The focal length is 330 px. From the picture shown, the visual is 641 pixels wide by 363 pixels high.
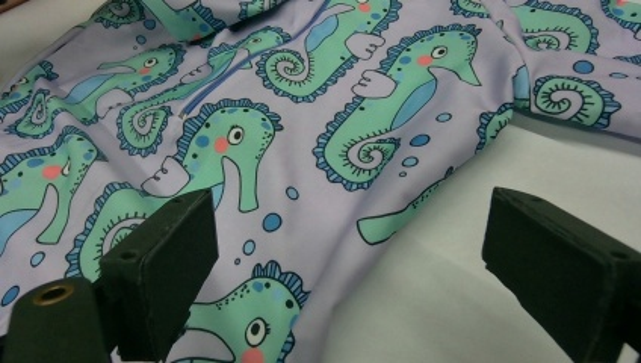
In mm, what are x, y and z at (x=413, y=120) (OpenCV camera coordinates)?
(44, -29, 154)

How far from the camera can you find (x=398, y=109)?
168 millimetres

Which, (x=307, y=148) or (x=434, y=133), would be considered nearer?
(x=434, y=133)

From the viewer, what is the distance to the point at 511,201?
0.08m

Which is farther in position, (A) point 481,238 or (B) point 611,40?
(B) point 611,40

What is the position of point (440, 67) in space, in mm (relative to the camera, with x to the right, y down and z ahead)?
(65, -61, 176)

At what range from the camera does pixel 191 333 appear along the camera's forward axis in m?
0.11

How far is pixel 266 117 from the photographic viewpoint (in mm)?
166

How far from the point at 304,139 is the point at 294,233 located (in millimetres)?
50

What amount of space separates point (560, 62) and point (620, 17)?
7.6 centimetres

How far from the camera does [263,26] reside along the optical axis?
0.22 meters

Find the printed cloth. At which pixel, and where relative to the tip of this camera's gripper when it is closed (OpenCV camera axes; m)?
(340, 114), offset (0.002, -0.041, 0.057)

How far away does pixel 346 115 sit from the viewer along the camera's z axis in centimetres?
16.8

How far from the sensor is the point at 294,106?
0.17 m

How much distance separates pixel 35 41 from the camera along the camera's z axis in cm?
25.7

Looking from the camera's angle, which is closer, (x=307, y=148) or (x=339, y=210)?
(x=339, y=210)

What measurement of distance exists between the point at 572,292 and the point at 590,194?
85 mm

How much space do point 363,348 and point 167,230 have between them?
74 mm
